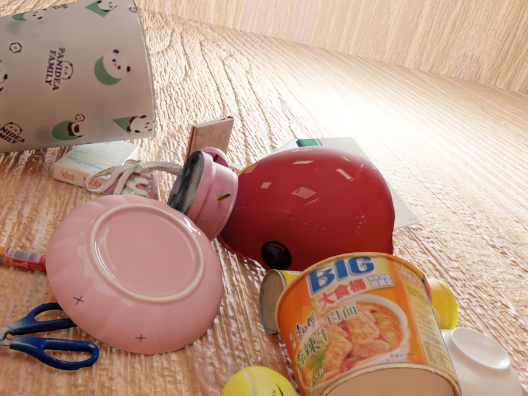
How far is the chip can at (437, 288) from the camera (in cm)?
59.7
